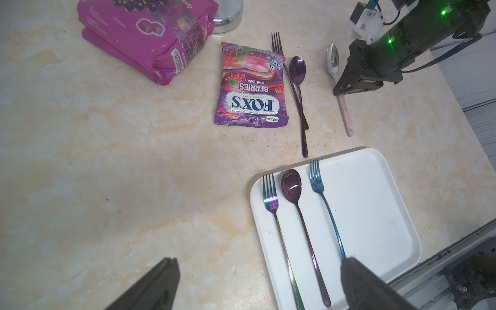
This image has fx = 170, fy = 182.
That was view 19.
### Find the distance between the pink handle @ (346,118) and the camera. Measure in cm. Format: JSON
{"value_cm": 37.3}

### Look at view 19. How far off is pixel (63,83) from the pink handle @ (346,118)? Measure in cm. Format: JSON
{"value_cm": 49.4}

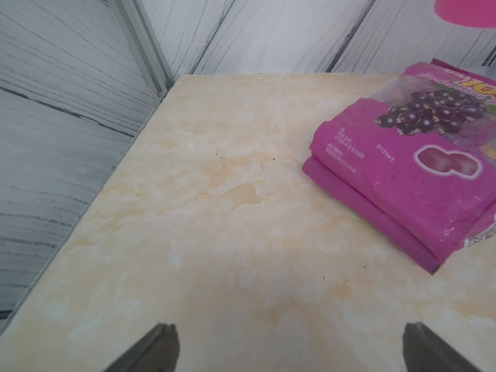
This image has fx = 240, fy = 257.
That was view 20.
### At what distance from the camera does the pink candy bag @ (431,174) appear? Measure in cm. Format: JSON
{"value_cm": 14.1}

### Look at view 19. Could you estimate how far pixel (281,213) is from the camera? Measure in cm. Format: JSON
{"value_cm": 28.5}

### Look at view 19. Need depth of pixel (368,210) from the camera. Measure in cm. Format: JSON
{"value_cm": 33.2}

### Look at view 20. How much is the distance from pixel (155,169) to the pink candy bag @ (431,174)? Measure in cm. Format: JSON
{"value_cm": 24.4}

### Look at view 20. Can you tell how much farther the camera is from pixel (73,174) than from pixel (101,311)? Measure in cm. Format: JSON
{"value_cm": 14.0}

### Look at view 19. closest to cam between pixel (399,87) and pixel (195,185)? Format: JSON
{"value": "pixel (195,185)"}

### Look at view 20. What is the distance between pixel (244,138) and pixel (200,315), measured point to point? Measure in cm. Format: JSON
{"value_cm": 17.0}

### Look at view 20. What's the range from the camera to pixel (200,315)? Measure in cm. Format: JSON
{"value_cm": 16.6}

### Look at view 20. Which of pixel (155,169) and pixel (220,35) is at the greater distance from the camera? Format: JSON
{"value": "pixel (220,35)"}

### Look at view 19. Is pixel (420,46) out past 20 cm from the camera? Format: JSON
{"value": true}

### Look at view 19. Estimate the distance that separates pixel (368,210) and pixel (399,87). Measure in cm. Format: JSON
{"value_cm": 34.7}

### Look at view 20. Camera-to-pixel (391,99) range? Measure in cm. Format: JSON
{"value_cm": 18.8}

